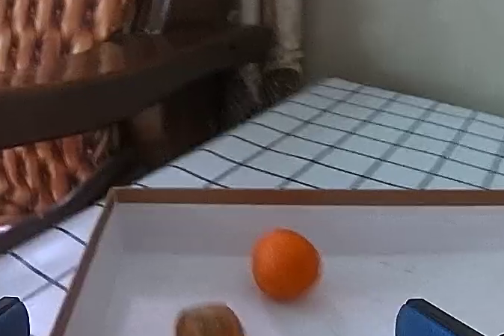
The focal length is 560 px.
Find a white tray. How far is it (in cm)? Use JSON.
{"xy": [364, 205], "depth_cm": 32.6}
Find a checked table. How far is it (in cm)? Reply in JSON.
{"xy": [439, 130], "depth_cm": 53.5}
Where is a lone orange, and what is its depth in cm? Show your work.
Pixel: (285, 262)
Endpoints: (257, 239), (309, 290)
Span in the image = sqrt((309 - 257)^2 + (290 - 239)^2) = 73 px
Real span ≈ 4.0 cm
Depth = focal length * real span / span in the image = 560 * 4.0 / 73 = 30.7 cm
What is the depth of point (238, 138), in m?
0.516
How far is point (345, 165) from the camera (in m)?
0.467
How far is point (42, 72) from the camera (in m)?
0.460
